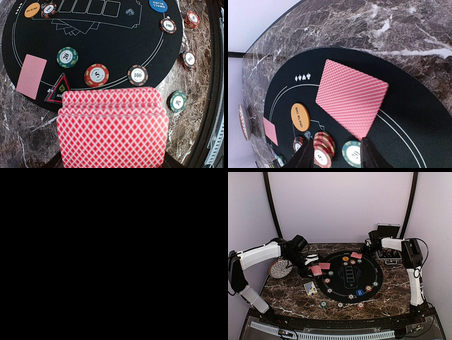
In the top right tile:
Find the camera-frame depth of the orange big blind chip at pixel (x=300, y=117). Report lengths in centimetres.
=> 18.6 cm
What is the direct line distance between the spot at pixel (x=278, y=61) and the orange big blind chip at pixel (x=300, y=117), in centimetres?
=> 13.5 cm
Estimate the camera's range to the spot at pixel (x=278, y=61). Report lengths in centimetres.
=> 23.8 cm
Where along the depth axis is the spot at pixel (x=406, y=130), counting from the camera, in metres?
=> 0.098 m
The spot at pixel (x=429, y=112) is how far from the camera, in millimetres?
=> 85 mm
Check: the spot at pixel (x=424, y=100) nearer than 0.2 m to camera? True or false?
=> true
